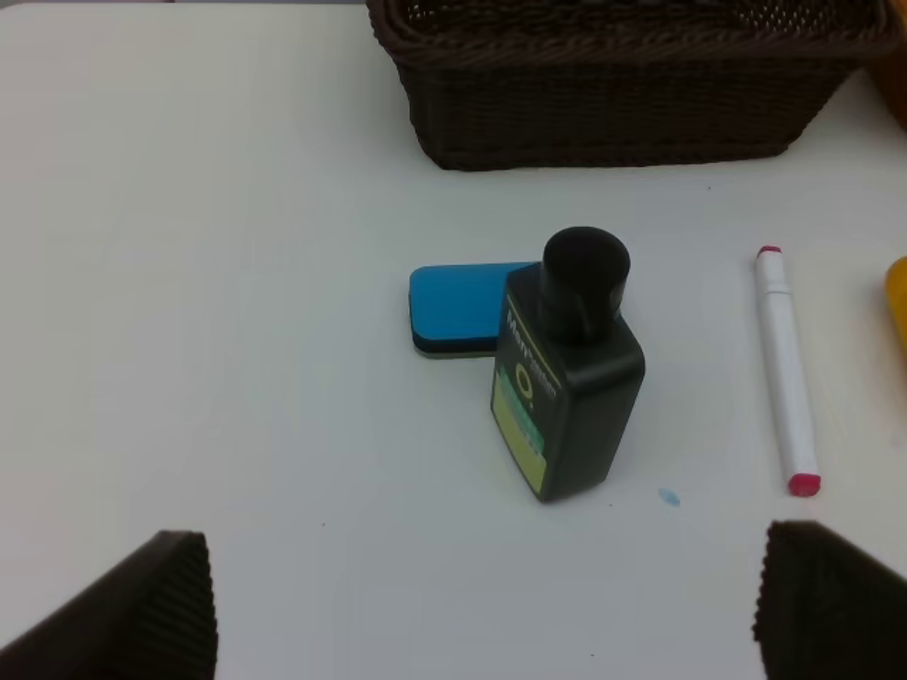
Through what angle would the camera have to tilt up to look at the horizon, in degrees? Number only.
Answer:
54
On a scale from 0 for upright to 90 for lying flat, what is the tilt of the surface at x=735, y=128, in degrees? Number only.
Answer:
10
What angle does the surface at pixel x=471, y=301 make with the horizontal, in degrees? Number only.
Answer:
3
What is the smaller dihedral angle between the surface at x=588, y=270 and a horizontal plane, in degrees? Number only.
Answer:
2
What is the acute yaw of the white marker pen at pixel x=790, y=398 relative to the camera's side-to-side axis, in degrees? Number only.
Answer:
85
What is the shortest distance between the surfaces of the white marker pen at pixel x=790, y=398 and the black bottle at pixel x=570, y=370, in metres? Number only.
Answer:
0.089
